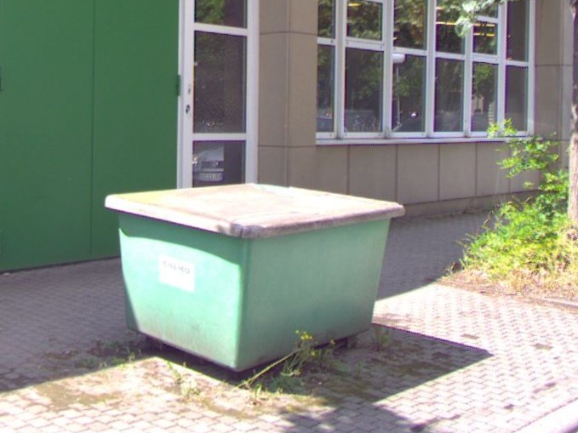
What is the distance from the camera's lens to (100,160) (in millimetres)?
7988

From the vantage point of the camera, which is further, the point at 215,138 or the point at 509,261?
the point at 215,138

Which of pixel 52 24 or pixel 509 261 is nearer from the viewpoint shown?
pixel 52 24

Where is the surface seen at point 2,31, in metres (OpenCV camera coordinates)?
(-2.45, -1.52, 6.93)

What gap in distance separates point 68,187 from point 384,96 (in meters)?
5.63

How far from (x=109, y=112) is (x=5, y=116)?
3.96ft

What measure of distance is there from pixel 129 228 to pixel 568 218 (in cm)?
470

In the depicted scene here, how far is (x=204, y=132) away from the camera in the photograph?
11163 millimetres

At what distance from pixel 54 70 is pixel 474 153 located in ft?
26.5

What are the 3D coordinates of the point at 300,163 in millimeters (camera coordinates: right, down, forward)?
(94, -574, 9811)

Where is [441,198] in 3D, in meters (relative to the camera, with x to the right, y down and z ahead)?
(2.10, -0.29, 13.26)

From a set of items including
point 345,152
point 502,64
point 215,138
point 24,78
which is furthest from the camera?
point 502,64

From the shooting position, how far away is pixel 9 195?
7153mm

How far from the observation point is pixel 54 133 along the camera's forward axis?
754cm

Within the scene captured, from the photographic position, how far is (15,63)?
7068 millimetres

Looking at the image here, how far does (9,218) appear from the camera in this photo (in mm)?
7170

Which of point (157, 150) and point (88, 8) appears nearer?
point (88, 8)

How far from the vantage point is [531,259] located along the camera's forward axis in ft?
27.4

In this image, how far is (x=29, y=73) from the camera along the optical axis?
7.21 meters

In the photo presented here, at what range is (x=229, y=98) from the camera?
9.64m

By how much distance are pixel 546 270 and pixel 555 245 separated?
18.1 inches

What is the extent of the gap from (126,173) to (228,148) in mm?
3376

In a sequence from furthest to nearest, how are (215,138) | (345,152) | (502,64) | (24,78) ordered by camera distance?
(502,64)
(345,152)
(215,138)
(24,78)
